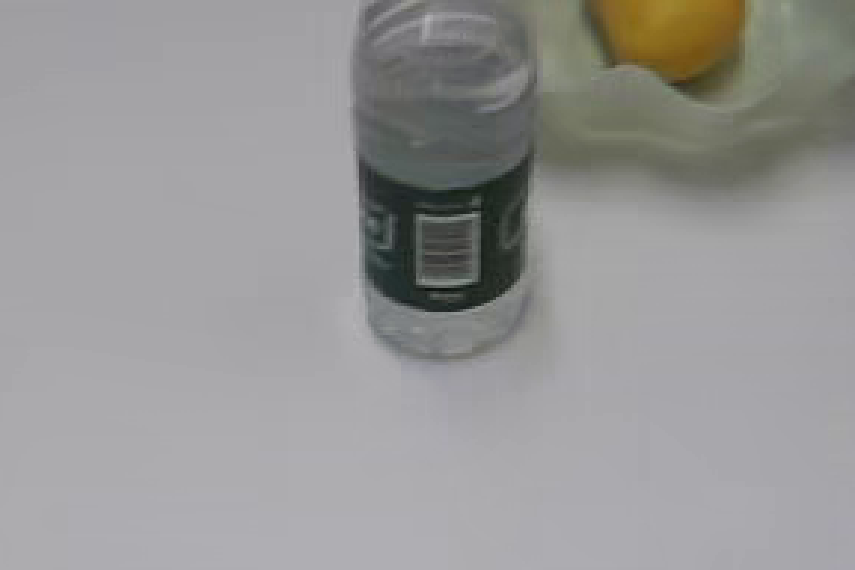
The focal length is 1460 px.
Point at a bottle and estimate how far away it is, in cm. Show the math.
Position in the image: (443, 51)
Opposite edges: (354, 89), (535, 89)
Span in pixels = 535 - 354 = 181 px
Real span ≈ 5.6 cm
Distance from the camera = focal length × real span / span in pixels = 1460 × 5.6 / 181 = 45.2 cm
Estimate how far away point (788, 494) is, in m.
0.47
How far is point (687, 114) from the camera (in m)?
0.54
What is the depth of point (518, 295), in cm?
50.7
